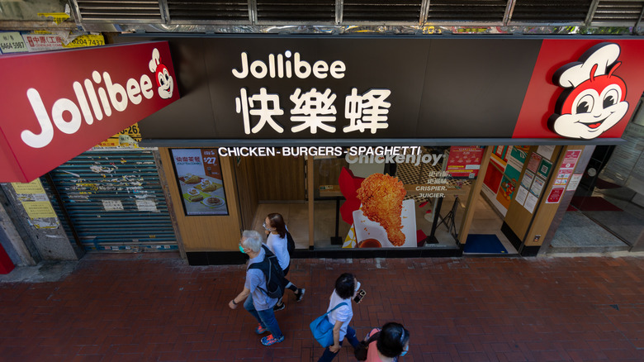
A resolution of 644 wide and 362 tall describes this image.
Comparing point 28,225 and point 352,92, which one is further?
point 28,225

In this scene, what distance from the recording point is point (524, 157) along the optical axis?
22.1 ft

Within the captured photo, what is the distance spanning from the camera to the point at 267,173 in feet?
26.4

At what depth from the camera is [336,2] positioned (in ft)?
14.6

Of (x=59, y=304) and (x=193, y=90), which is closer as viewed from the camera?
(x=193, y=90)

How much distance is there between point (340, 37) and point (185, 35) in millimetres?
2227

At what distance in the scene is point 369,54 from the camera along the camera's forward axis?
14.9ft

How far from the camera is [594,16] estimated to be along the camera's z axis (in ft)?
15.3

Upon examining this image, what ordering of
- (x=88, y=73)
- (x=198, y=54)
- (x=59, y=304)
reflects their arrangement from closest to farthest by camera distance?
(x=88, y=73)
(x=198, y=54)
(x=59, y=304)

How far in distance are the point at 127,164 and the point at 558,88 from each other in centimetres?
762

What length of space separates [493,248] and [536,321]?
1.84 meters

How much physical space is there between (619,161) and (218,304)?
29.9 ft

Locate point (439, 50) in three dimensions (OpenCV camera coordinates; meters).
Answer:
(1.75, -1.94, 4.55)

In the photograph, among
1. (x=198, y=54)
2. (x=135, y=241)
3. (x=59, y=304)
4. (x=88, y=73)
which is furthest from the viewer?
(x=135, y=241)

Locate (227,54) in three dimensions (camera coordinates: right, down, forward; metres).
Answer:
(-1.38, -1.84, 4.47)

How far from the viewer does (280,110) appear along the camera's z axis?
4812 millimetres

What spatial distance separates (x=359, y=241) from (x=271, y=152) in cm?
285

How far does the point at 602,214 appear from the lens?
7570mm

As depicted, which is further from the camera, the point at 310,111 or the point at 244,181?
the point at 244,181

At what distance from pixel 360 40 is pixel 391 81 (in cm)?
77

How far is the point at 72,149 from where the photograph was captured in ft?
7.79

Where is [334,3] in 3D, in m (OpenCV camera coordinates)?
(0.19, -2.60, 4.48)

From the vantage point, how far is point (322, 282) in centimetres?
608
